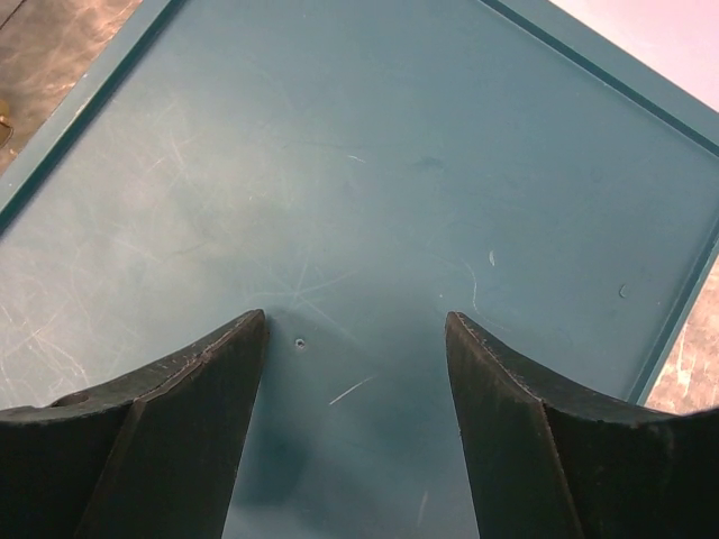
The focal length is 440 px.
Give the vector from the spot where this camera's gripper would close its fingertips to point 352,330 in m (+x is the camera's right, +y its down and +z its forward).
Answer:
(0.000, 0.004, 0.005)

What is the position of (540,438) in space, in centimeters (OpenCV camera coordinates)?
(2.6, 2.6, 6.6)

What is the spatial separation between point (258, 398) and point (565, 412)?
4.33 inches

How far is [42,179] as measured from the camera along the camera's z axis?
0.149 metres

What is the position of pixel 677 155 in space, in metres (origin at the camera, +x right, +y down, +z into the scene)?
(0.122, -0.044, 0.172)

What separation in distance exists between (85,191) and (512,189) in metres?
0.151

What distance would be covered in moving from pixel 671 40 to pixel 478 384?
331mm

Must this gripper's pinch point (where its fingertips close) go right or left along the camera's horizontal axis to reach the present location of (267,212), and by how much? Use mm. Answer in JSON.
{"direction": "left", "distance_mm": 30}

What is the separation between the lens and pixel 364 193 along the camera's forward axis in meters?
0.160

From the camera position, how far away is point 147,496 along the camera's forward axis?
7.4 centimetres

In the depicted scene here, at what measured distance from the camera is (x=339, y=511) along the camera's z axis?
0.484ft

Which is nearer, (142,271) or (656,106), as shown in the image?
(142,271)

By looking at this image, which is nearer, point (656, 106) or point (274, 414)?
point (274, 414)

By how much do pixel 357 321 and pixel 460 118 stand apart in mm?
85

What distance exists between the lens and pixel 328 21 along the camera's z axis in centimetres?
16.6

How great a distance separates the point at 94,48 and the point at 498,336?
1.128 feet

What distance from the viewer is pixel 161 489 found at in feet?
0.256

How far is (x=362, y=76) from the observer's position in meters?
0.165

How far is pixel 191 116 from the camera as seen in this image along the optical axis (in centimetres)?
15.7

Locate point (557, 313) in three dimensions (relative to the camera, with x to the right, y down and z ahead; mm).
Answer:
(69, 17, 161)

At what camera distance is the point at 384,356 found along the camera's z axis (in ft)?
0.506

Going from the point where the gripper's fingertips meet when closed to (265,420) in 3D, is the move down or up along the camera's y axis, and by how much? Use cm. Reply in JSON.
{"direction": "down", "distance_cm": 3.3}

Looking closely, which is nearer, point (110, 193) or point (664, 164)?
point (110, 193)

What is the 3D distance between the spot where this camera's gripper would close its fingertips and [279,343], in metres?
0.026
